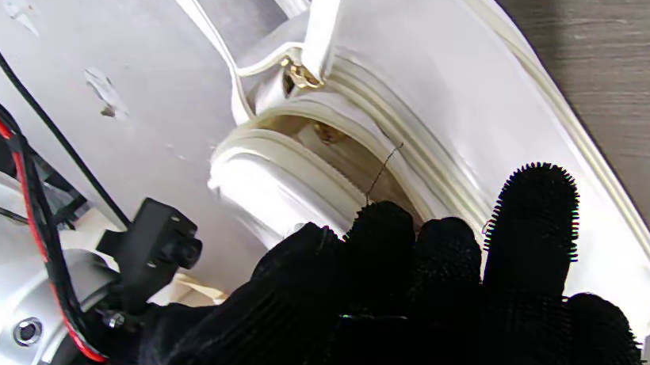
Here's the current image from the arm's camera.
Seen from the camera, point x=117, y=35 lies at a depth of 0.389 metres.
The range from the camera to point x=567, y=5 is 0.164 metres.
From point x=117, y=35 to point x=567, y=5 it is 0.349 metres.
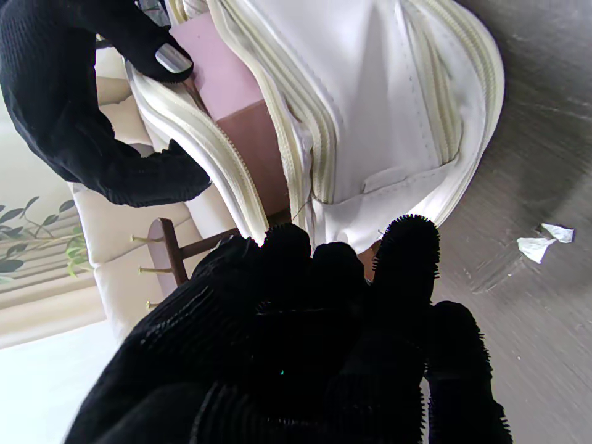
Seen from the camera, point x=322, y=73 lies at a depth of 0.140 metres.
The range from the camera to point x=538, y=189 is 0.142 metres.
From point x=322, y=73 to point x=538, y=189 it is 0.099 metres.
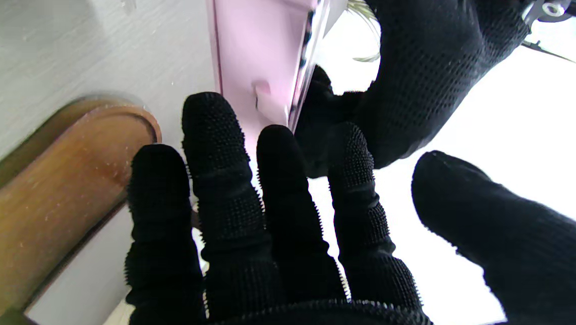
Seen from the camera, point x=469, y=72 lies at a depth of 0.116 metres.
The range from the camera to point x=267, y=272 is 0.078 metres.
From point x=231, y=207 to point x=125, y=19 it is 0.206 metres.
